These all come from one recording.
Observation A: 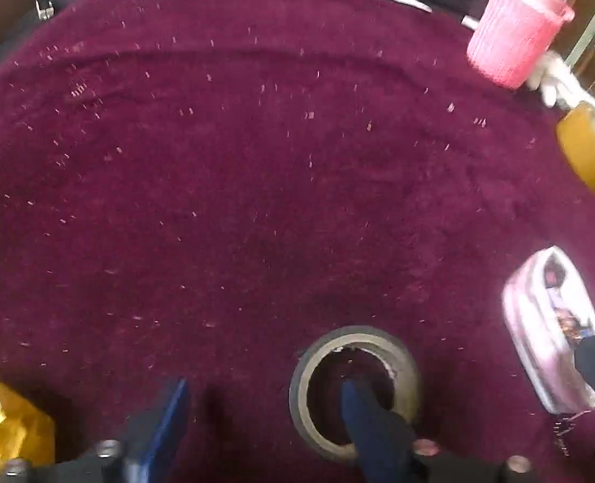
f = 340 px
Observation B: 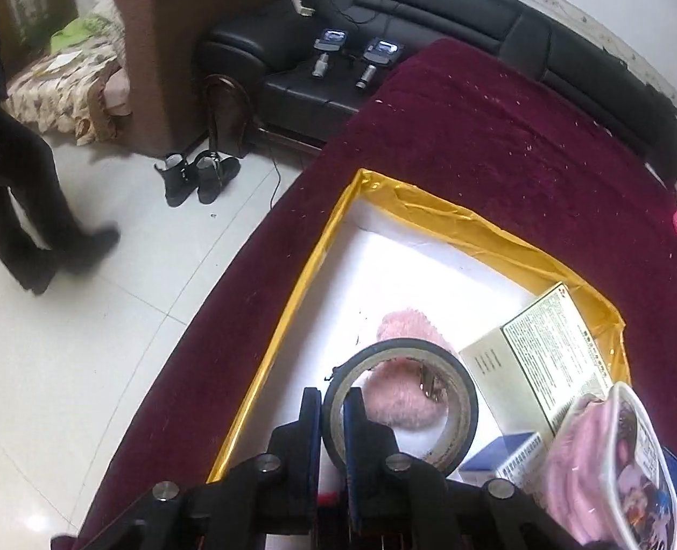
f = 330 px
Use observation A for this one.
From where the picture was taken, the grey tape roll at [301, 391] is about 12.2 centimetres away.
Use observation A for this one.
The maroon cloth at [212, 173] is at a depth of 17.8 centimetres.
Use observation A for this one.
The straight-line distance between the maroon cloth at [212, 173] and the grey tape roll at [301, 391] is 12.2 centimetres.
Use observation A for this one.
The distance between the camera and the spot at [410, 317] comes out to 15.4 centimetres.
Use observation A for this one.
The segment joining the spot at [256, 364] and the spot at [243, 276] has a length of 4.1 centimetres.
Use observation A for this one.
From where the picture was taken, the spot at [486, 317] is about 16.1 centimetres away.
